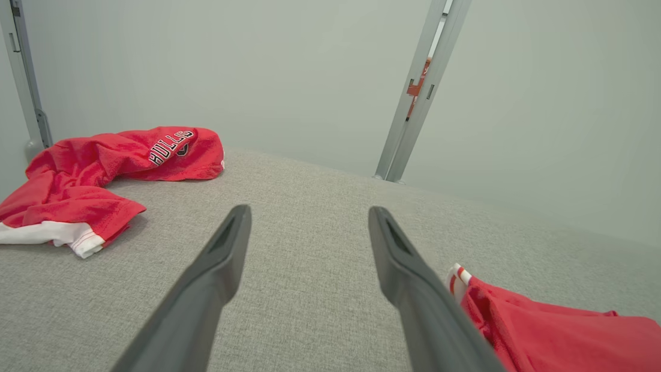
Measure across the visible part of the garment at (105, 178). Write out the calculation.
True span ~ 22.0 cm
Edge pixels: (4, 243), (186, 128)
Span in pixels = sqrt((186 - 4)**2 + (243 - 128)**2) = 215 px
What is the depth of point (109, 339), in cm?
19.5
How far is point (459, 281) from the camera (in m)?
0.247
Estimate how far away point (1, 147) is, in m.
0.570
